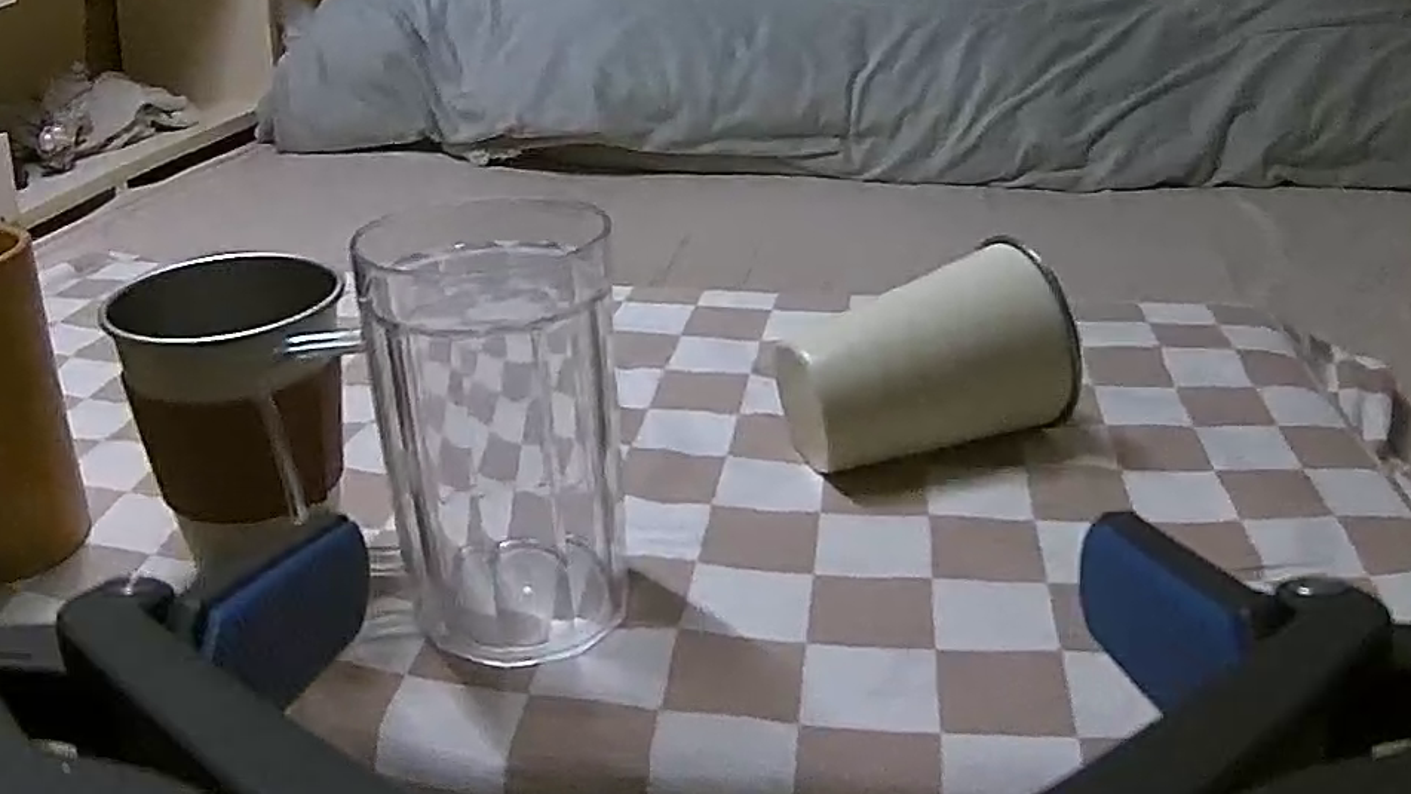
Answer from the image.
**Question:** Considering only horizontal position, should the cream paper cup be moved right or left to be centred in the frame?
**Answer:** Left.

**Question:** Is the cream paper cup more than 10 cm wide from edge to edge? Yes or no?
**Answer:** No.

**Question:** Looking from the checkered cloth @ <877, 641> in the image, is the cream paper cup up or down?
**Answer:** Up.

